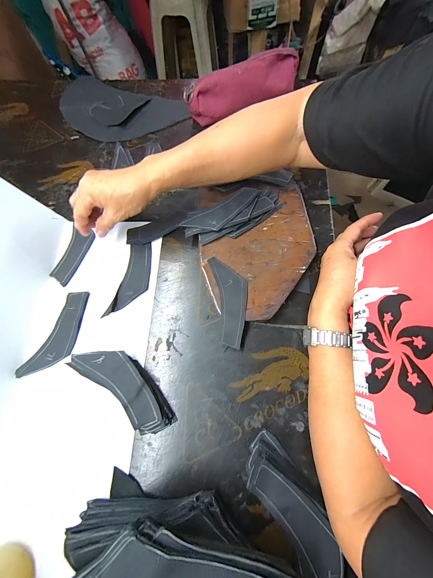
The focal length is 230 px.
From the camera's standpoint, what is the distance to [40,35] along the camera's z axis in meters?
1.26

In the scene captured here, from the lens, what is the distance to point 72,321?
0.34 meters

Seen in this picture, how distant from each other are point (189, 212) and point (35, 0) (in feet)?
6.02

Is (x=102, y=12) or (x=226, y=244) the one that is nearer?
(x=226, y=244)

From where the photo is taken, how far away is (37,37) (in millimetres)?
1248

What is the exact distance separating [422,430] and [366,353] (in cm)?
6.7

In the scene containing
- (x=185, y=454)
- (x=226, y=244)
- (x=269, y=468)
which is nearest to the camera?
(x=269, y=468)

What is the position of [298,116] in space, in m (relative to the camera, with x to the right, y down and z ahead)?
(0.096, -0.200, 0.261)

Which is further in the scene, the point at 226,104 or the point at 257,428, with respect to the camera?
the point at 226,104

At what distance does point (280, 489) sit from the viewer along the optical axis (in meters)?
0.24

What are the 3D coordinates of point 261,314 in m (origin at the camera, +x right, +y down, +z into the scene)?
(0.062, 0.035, 0.312)

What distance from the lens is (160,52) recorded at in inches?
47.35

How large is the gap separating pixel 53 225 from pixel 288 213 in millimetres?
388

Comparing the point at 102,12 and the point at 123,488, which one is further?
the point at 102,12

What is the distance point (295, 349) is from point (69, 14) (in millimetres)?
1854

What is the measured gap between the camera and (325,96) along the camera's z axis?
0.24 m

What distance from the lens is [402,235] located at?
20.0cm

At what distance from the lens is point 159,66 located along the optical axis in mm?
1281

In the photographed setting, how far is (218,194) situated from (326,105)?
0.606 feet

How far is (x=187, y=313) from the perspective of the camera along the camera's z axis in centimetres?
33.8

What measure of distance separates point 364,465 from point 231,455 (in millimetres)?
142

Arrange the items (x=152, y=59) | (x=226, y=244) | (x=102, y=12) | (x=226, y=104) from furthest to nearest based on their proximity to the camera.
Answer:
1. (x=152, y=59)
2. (x=102, y=12)
3. (x=226, y=104)
4. (x=226, y=244)

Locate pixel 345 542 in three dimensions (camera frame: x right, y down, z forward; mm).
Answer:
(111, 220, 195)
